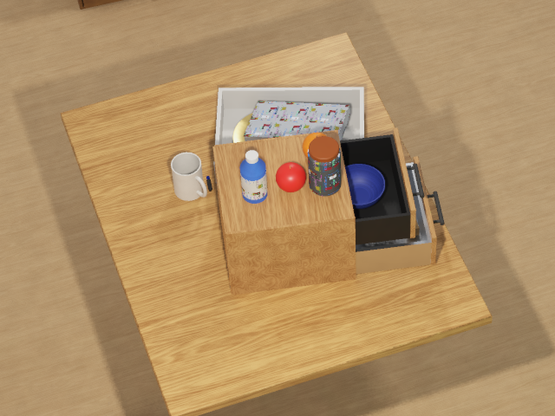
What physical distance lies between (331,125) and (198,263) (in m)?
0.500

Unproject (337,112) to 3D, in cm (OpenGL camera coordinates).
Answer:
(15.5, 24.7, -477.0)

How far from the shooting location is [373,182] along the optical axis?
454.4 cm

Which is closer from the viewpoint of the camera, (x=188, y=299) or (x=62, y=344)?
(x=188, y=299)

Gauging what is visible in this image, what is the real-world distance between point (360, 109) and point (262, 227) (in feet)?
1.923

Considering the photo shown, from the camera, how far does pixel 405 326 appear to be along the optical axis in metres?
4.454

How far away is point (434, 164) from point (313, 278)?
52.16 inches

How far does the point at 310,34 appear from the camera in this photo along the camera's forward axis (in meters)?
6.105

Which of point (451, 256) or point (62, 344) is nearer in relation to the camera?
point (451, 256)

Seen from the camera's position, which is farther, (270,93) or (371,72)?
(371,72)

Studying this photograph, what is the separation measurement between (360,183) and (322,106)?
0.329 metres

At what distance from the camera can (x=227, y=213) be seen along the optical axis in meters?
4.376

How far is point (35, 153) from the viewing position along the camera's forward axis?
583.5 centimetres

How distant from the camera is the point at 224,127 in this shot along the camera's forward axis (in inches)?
191.29

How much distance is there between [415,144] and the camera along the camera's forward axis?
19.018 ft

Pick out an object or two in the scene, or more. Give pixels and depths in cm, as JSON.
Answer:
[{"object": "book", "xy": [295, 120], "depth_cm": 475.9}, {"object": "bowl", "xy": [364, 185], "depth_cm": 455.4}]

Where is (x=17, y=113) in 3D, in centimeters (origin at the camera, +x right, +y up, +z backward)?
(-83.3, 30.2, -594.1)

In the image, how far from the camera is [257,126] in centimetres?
474.9
